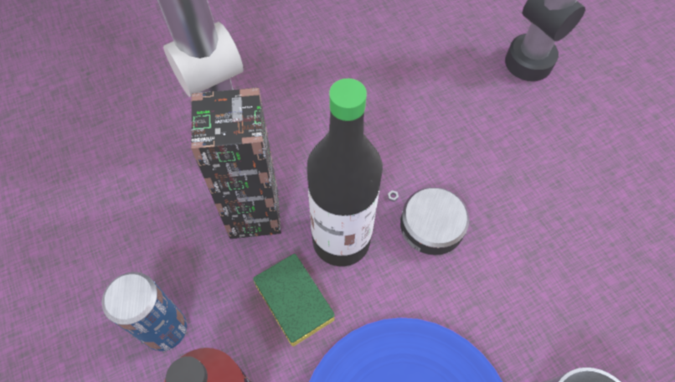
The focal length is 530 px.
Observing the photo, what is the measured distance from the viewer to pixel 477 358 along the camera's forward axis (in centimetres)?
60.9

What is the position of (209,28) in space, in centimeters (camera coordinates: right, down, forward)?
(-13.5, -17.2, 56.3)

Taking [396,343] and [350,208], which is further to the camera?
[396,343]

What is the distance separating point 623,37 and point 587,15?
2.69 inches

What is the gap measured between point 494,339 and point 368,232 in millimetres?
201

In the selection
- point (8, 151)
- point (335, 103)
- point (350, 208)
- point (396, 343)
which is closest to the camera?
point (335, 103)

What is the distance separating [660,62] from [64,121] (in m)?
0.918

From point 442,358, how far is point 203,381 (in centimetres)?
30.4

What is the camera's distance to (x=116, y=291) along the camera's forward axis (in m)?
0.522

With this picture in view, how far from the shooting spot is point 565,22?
0.716 meters

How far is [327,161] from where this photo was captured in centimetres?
49.4

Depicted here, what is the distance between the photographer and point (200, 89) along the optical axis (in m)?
0.601

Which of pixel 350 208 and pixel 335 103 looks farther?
pixel 350 208

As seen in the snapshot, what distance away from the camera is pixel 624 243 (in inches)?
27.47

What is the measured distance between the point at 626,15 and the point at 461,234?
0.531m

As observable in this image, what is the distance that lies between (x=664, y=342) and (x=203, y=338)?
55.1 cm

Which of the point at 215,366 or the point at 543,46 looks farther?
the point at 543,46

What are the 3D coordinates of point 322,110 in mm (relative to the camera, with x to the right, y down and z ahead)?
(-22, -120, 794)

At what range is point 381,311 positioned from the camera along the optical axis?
2.138 feet

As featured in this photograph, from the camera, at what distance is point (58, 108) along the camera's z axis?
0.790m

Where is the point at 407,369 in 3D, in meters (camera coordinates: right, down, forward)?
(0.081, 0.207, 0.616)

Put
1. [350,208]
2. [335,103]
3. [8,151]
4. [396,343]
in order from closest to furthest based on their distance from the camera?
[335,103], [350,208], [396,343], [8,151]

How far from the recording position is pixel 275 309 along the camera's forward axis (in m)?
0.626
